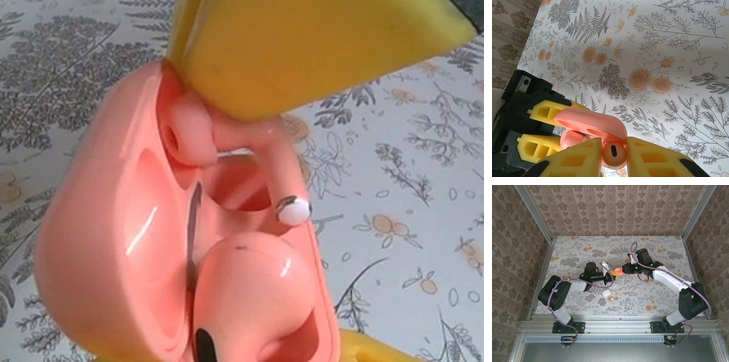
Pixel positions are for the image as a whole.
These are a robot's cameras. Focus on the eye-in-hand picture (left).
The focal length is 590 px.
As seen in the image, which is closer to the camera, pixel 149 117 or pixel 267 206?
pixel 149 117

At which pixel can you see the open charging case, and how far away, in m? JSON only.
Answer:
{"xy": [115, 241], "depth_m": 0.059}

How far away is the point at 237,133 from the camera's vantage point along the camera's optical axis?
9.3cm

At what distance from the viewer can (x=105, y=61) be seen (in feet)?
1.25

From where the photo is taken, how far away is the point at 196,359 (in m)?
0.07

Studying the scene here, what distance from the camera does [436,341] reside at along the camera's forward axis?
0.26 meters

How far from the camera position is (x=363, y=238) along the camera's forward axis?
0.30 meters

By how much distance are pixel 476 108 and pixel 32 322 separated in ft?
1.09

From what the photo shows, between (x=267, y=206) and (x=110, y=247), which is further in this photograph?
(x=267, y=206)

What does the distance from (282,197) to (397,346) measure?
0.19 meters

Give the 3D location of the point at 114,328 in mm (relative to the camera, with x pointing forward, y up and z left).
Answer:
(61, -15, 13)

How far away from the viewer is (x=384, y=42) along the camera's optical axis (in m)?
0.08

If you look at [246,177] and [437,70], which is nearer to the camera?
[246,177]

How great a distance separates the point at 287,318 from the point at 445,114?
369mm

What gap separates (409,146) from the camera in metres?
0.37

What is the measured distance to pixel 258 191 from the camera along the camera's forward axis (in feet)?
0.33

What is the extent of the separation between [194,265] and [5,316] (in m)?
0.18

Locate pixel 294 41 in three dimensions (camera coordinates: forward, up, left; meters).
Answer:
(0.081, 0.020, -0.007)
